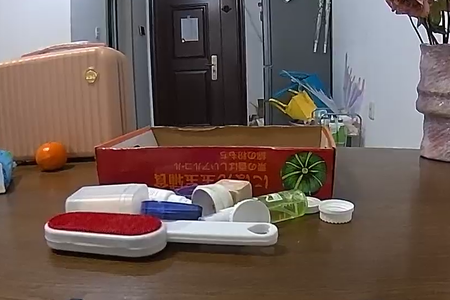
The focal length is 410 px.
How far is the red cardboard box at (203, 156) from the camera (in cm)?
54.6
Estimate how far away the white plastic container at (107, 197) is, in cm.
46.0
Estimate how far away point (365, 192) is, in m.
0.561
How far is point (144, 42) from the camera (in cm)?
462.8
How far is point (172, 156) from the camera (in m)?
0.531
